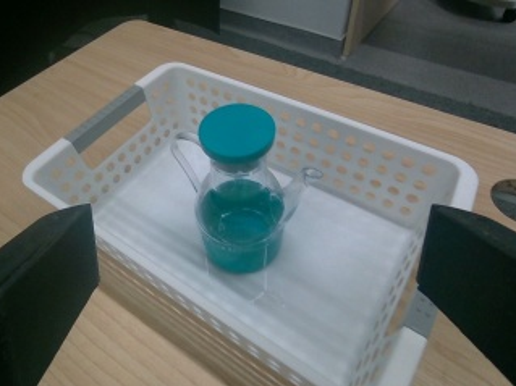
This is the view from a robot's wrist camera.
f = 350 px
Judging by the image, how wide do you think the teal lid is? About 4.1 centimetres.
